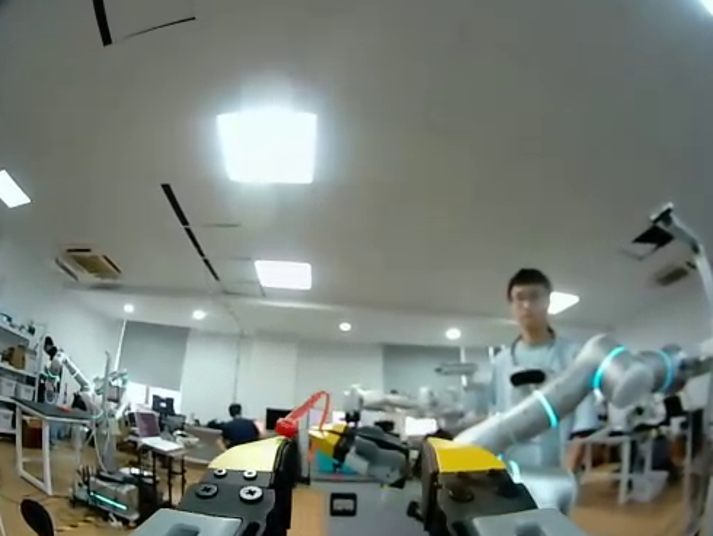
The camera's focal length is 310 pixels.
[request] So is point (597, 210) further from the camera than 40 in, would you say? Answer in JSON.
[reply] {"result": true}
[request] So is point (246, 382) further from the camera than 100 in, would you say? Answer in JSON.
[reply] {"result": true}
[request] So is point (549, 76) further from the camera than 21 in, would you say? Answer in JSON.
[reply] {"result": true}
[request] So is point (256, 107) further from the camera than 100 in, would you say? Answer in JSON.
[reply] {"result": false}
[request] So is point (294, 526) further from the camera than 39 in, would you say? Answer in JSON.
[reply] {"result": true}
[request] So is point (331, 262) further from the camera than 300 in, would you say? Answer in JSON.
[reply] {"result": false}
